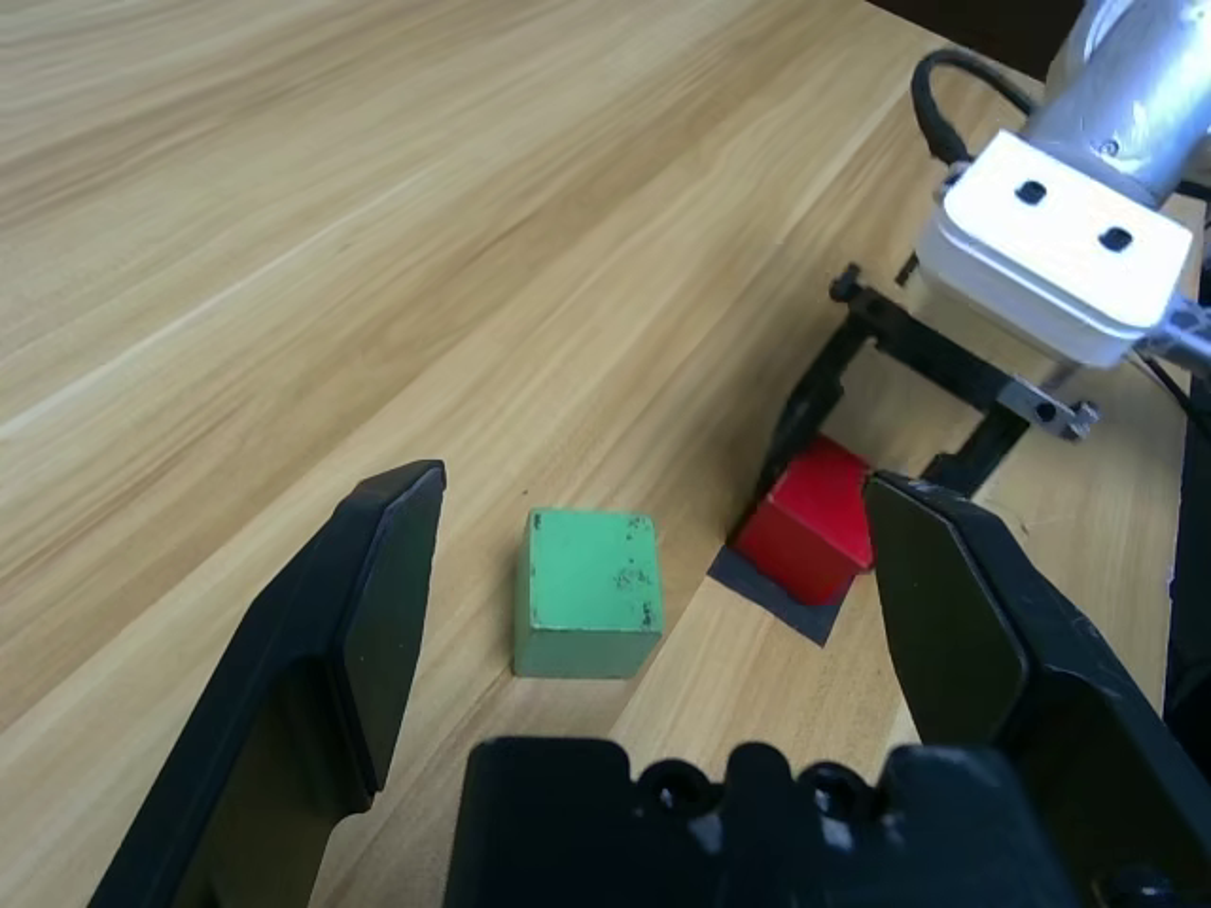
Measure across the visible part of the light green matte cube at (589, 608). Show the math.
Real span: about 5.4 cm
Edges: (589, 511), (589, 678)
Span in pixels = 678 - 511 = 167 px
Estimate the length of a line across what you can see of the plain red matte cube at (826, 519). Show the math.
Real span: about 5.3 cm
Edges: (777, 583), (868, 468)
Span in pixels = sqrt((868 - 777)^2 + (583 - 468)^2) = 147 px
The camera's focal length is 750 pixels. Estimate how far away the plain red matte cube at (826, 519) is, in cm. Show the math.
Depth = focal length * real span / span in pixels = 750 * 5.3 / 147 = 27.0 cm
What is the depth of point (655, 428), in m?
0.313
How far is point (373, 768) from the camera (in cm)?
8.5
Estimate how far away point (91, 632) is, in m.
0.222
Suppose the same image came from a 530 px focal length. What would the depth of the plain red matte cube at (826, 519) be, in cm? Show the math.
Depth = focal length * real span / span in pixels = 530 * 5.3 / 147 = 19.1 cm
